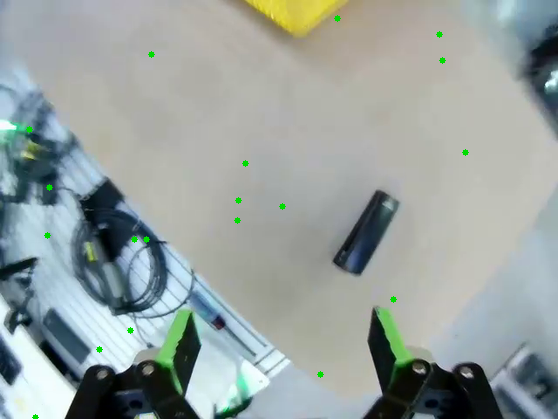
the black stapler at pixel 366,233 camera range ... 15.4 inches
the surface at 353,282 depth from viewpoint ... 17.4 inches
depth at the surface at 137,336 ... 24.0 inches
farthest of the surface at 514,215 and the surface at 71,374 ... the surface at 71,374
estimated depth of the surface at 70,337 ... 23.9 inches
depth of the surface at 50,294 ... 24.3 inches
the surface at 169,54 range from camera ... 16.7 inches
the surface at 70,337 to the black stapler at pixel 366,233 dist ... 27.9 inches
